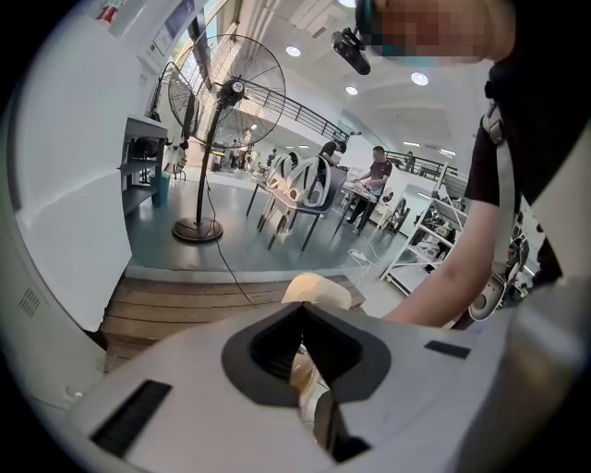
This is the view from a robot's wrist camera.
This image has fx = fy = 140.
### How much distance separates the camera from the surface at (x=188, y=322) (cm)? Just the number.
50.4

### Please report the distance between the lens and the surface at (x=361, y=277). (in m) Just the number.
1.595

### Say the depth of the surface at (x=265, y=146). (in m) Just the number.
5.237

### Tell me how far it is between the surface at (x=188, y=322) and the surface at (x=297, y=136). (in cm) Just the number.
664.2

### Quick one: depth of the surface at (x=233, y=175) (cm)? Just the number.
364.5

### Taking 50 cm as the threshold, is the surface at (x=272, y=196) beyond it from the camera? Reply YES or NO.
YES

